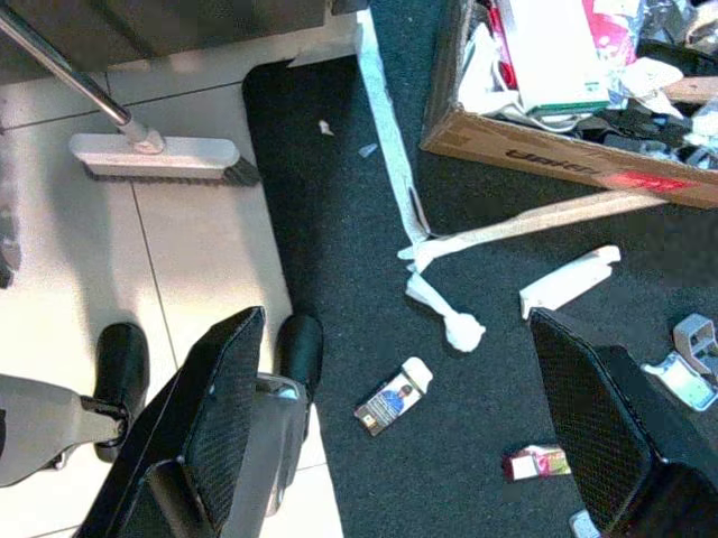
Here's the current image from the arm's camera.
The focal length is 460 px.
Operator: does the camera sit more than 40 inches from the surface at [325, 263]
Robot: nope
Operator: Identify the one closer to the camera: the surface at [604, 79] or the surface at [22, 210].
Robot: the surface at [604, 79]
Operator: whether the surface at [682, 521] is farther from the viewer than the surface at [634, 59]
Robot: nope
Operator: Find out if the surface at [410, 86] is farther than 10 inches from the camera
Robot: yep
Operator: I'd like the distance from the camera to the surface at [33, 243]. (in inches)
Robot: roughly 26 inches
